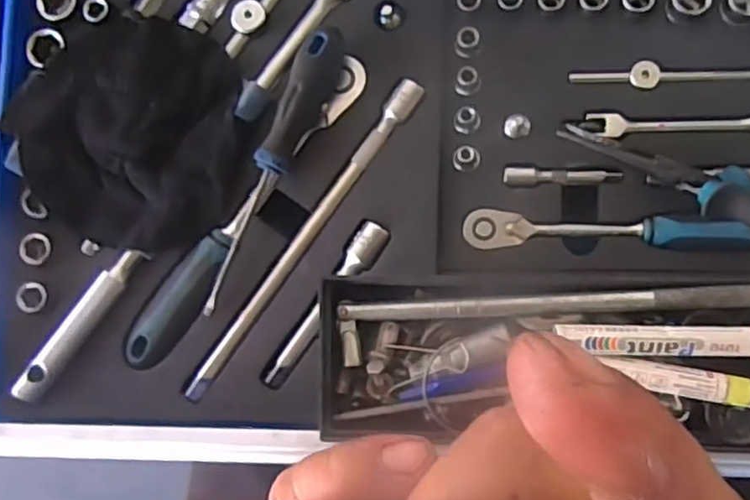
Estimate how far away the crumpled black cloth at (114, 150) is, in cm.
44.2
